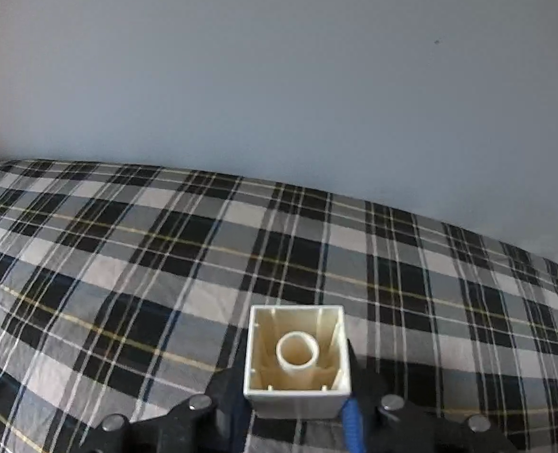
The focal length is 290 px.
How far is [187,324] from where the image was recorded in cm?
12.8

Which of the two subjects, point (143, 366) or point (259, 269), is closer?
point (143, 366)

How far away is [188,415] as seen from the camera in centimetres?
6.5

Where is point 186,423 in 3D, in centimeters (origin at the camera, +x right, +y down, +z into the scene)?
(-2.6, 5.1, 6.1)

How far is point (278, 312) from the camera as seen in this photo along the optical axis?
0.307 ft

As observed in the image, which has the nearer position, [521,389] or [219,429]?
[219,429]

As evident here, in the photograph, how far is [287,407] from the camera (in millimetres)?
80

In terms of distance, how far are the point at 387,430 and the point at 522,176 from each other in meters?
0.230

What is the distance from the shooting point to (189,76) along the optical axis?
18.6 cm

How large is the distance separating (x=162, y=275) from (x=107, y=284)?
33 mm

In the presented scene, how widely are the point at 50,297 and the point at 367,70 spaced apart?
0.236 m

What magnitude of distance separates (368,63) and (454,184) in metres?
0.114

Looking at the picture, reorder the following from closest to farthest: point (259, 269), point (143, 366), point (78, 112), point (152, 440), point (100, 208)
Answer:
point (152, 440)
point (143, 366)
point (259, 269)
point (100, 208)
point (78, 112)

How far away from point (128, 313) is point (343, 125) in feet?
0.581

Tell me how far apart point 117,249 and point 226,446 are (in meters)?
0.137

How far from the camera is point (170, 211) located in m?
0.188

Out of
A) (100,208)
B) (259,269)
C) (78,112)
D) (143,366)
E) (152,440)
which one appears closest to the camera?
(152,440)

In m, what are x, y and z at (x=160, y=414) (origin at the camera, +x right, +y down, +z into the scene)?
(-0.051, 0.074, 0.094)

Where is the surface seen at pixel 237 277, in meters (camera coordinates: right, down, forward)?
(-0.022, 0.027, 0.153)

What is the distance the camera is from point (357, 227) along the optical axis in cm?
19.6

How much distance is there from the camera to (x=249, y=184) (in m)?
0.220

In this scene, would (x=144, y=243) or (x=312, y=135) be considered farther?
(x=312, y=135)

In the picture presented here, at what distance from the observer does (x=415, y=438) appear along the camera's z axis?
5.2cm
